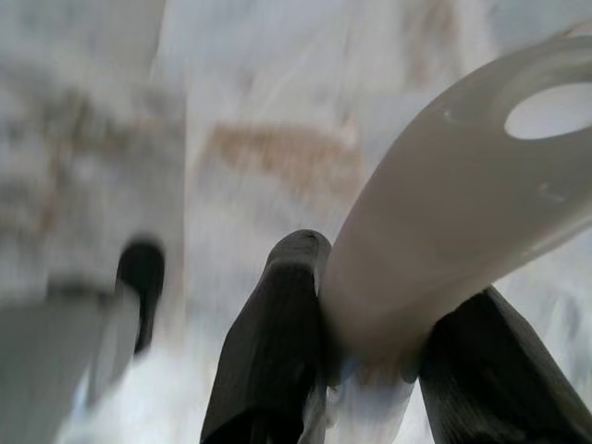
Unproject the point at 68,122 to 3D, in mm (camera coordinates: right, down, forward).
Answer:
(-369, -156, 607)

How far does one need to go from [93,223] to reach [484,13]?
0.903 meters

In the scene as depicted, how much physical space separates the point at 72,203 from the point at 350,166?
1.592ft

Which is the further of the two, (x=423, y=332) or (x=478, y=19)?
(x=478, y=19)

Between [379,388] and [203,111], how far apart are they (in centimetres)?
64.3

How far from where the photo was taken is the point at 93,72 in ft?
2.010

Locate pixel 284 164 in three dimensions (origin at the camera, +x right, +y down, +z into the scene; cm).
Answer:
(-2.1, -9.9, 68.4)

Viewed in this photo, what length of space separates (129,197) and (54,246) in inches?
5.54

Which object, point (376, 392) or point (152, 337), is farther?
point (152, 337)

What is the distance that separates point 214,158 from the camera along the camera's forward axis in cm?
66.1

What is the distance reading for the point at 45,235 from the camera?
24.00 inches

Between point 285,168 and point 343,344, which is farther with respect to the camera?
point 285,168

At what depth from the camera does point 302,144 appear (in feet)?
2.259

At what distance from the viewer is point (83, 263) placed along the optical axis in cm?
61.8

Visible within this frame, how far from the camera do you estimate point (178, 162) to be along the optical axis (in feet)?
2.121

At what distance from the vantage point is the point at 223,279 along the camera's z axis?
663 millimetres

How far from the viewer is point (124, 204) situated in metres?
0.636
